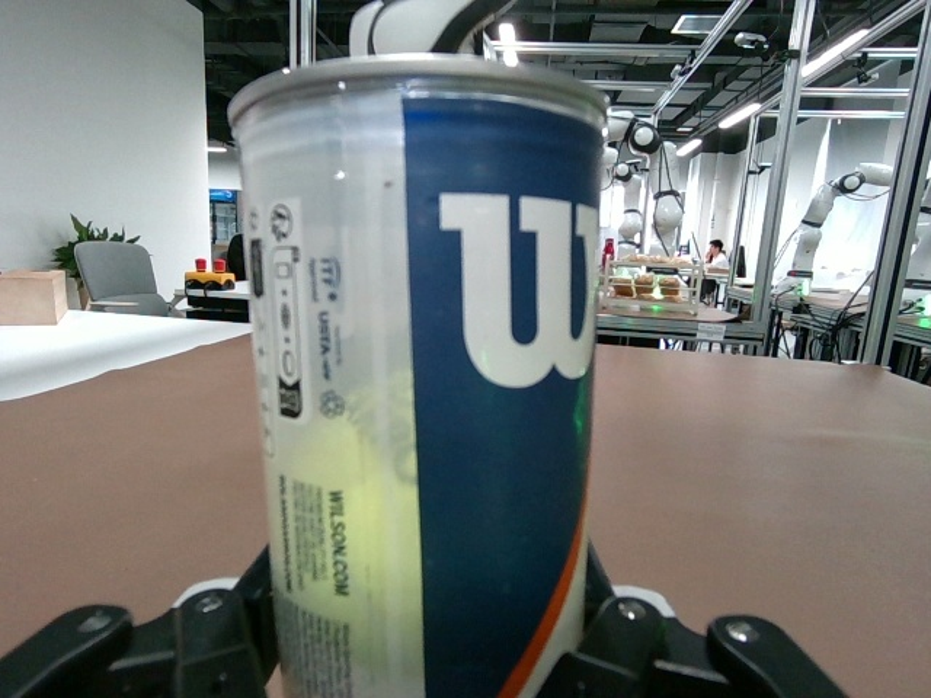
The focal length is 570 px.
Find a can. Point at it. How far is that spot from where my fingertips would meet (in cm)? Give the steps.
Where the fingertips would meet: at (434, 568), depth: about 16.4 cm
Can: at (422, 188), depth: about 8.3 cm
Forward = object depth - fingertip depth = 8.3 - 16.4 = -8.1 cm
Right of the fingertips: about 0.3 cm
Down from the fingertips: about -8.7 cm
Distance = sqrt(forward^2 + right^2 + down^2) = sqrt((-8.1)^2 + 0.3^2 + (-8.7)^2) = 11.9 cm
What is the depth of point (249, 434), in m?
0.539
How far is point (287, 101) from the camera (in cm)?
8.4
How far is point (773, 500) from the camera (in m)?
0.447
